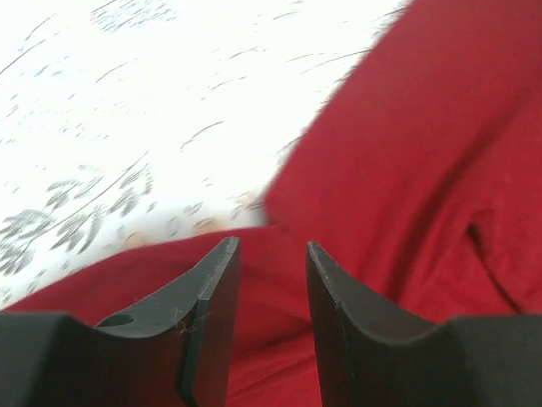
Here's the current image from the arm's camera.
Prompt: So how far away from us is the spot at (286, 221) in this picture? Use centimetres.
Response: 21.4

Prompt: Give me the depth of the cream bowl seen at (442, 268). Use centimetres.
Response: not in the image

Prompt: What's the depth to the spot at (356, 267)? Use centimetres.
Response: 22.4

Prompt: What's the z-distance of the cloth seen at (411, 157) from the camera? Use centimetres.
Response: 22.6

